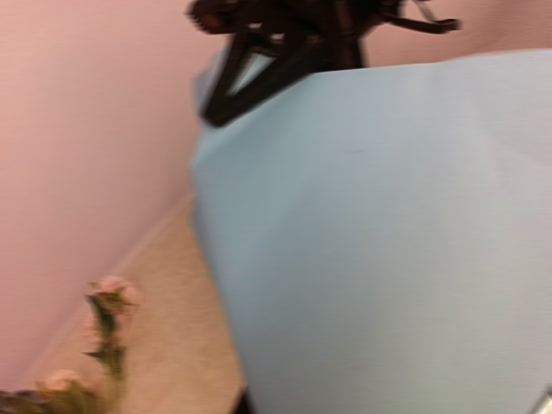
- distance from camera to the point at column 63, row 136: 48.5 centimeters
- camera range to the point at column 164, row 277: 49.1 centimeters
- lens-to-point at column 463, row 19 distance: 40.0 centimeters
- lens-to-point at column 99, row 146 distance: 54.3 centimeters
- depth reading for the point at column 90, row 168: 53.7 centimeters
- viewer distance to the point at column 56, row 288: 49.9 centimeters
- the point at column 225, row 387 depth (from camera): 28.9 centimeters
